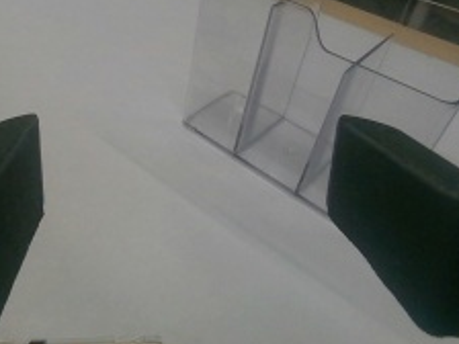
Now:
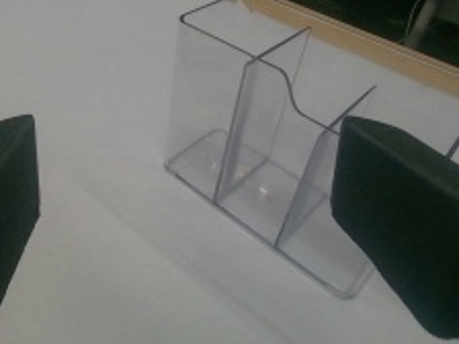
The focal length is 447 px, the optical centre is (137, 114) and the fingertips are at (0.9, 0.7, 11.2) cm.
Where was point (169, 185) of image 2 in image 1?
[188, 139]
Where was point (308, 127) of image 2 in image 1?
[332, 69]
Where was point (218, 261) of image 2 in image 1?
[240, 207]
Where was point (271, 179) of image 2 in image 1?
[288, 135]
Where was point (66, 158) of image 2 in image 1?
[86, 115]
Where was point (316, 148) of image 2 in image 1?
[342, 85]
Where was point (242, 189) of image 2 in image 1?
[261, 143]
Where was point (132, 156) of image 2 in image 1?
[150, 115]
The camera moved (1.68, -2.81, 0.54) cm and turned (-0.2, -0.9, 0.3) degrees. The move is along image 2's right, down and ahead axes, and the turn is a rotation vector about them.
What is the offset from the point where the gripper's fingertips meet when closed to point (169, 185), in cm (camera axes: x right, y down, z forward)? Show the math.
In image 1: (188, 139)
Lens distortion: small
Without the rotation = (188, 139) rotated by (0.2, 0.9, -0.3) degrees = (195, 137)
Parallax in y = 137 - 185 = -48 px
Pixels from centre = 137 - 114 = 23 px
Depth = (focal length * move down - pixels from centre * move ahead) / parallax = (447 * (-2.81) - 23 * 0.54) / (-48) = (-1256.07 - 12.42) / (-48) = -1268.49 / (-48) = 26.4 cm
Right of the camera = (x - centre x) * depth / focal length = (169 - 137) * 26.4 / 447 = 1.9 cm
Down from the camera = (y - centre y) * depth / focal length = (185 - 114) * 26.4 / 447 = 4.2 cm
From the fingertips = (right, down, depth) - fingertips = (1.9, 4.2, 26.4) - (0.9, 0.7, 11.2) = (1.0, 3.5, 15.2) cm
Between the fingers? no
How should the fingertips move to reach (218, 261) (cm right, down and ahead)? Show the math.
In image 1: (240, 207)
Lens distortion: small
Without the rotation = (240, 207) rotated by (0.2, 0.9, -0.3) degrees = (248, 205)
Parallax in y = 205 - 261 = -56 px
Pixels from centre = 205 - 114 = 91 px
Depth = (focal length * move down - pixels from centre * move ahead) / parallax = (447 * (-2.81) - 91 * 0.54) / (-56) = (-1256.07 - 49.14) / (-56) = -1305.21 / (-56) = 23.3 cm
Right of the camera = (x - centre x) * depth / focal length = (218 - 137) * 23.3 / 447 = 4.2 cm
Down from the camera = (y - centre y) * depth / focal length = (261 - 114) * 23.3 / 447 = 7.7 cm
From the fingertips = (right, down, depth) - fingertips = (4.2, 7.7, 23.3) - (0.9, 0.7, 11.2) = (3.3, 7.0, 12.1) cm
Between the fingers? no
